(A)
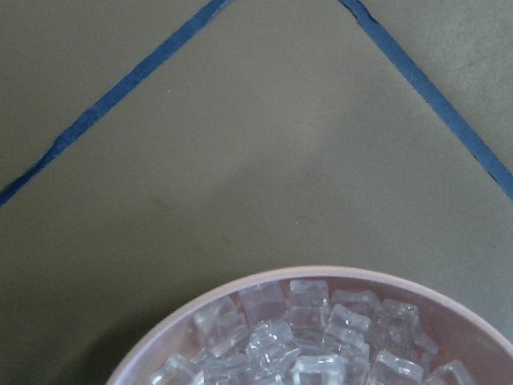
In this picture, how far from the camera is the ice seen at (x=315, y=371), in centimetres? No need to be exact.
About 20 cm.

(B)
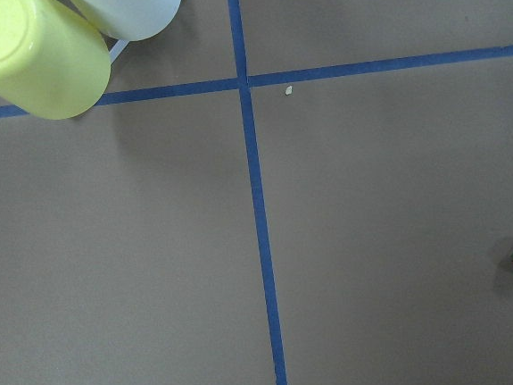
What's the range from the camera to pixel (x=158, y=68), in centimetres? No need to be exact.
About 36 cm.

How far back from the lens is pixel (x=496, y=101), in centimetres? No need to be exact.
About 37 cm.

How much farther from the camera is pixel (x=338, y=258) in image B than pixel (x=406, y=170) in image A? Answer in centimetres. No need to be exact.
12 cm.

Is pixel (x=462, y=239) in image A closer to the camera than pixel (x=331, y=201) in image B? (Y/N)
Y.

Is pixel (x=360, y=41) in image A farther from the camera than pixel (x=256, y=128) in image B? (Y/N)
N.

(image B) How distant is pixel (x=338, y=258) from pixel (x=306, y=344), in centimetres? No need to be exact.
About 8 cm.

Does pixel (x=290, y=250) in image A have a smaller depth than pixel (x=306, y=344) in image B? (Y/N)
Y.

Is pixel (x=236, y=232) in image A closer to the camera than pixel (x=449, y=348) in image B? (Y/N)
Y.

